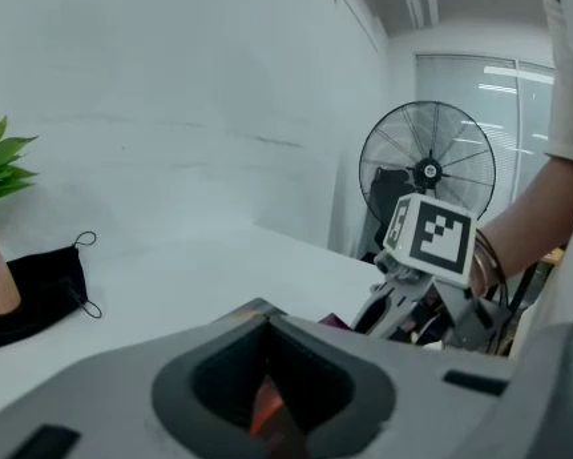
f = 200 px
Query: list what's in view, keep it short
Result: Gripper jaws, white table, black cloth item, green leaves, fan, marker cube, person's arm
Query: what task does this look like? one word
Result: Manipulation
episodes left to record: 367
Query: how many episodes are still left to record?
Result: There are 367 episodes left to record.
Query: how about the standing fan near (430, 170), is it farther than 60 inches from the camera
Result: No.
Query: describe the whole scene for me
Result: A gripper is in the foreground over a white table, with a black cloth item with thin loops and some green leaves on the left. On the right, a person's arm is next to another gripper-like device with a black-and-white marker cube on it. Behind that are a round black fan and a glass-paneled area.
